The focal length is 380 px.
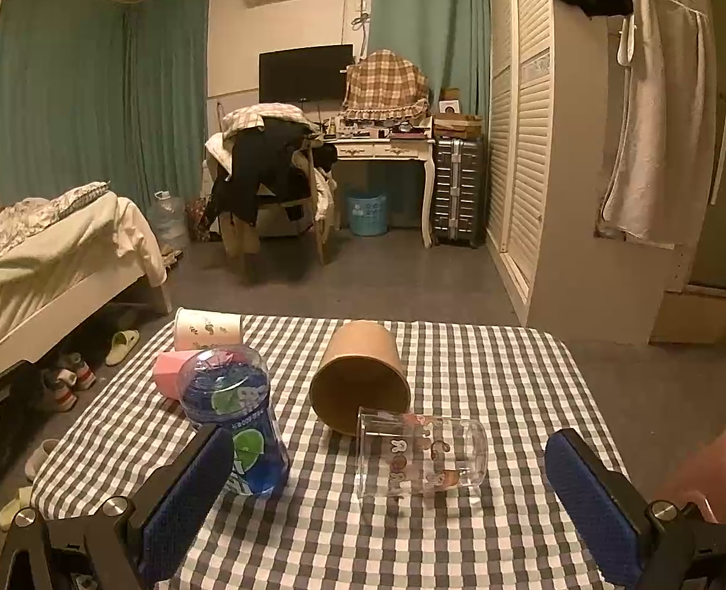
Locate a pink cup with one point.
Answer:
(169, 374)

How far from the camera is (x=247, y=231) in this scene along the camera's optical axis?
6.642 feet

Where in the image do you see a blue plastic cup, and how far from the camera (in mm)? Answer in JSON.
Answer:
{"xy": [233, 419], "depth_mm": 239}

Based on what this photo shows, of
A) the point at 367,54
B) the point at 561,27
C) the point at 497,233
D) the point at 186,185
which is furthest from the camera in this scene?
the point at 186,185

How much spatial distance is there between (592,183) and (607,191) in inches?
2.59

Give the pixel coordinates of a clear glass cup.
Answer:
[422, 462]

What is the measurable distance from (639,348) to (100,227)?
2.241 meters

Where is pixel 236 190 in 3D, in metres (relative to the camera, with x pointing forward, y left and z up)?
(1.679, 0.606, 0.501)

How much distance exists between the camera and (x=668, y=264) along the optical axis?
111.9cm

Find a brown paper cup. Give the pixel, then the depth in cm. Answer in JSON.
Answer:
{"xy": [359, 377], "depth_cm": 35.6}

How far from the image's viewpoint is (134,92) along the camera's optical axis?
2.747 metres

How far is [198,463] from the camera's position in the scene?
84 mm

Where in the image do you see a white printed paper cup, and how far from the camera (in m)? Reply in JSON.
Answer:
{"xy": [207, 329], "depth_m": 0.416}

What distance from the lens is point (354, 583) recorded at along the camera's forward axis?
198 mm

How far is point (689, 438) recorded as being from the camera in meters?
0.805

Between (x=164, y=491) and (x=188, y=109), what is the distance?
357.7 cm

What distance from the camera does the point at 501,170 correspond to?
2.044 m

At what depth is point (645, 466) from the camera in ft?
2.510

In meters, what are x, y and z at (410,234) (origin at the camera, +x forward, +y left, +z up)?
(2.698, -0.344, 0.442)

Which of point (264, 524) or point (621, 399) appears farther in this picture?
point (621, 399)

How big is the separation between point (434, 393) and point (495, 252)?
1.930 metres

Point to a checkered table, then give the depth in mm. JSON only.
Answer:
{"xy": [391, 581], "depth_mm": 198}

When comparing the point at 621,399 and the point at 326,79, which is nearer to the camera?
the point at 621,399
